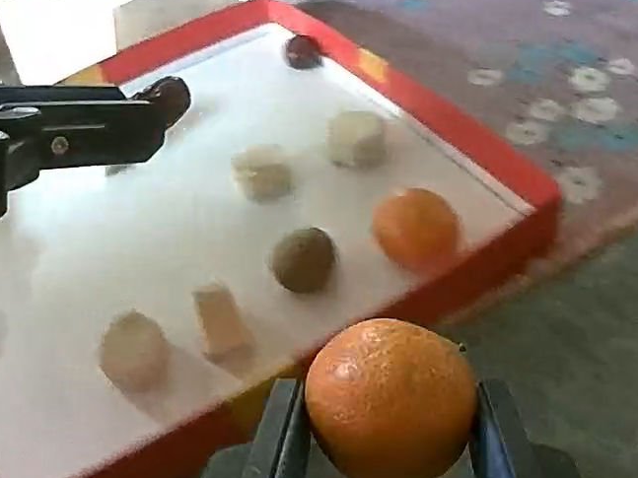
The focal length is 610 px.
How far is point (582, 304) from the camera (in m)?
0.22
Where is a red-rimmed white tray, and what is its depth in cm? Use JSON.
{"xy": [35, 449], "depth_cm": 19.5}
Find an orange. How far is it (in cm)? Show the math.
Location: (391, 391)
Opposite edges: (305, 382), (471, 428)
Size in the image = sqrt((471 - 305)**2 + (428 - 382)**2) = 172 px
True size ~ 3.2 cm
Depth = focal length * true size / size in the image = 610 * 3.2 / 172 = 11.3 cm
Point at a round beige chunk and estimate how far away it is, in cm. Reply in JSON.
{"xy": [134, 352], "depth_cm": 20.6}
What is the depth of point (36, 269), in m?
0.26
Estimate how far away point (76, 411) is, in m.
0.20
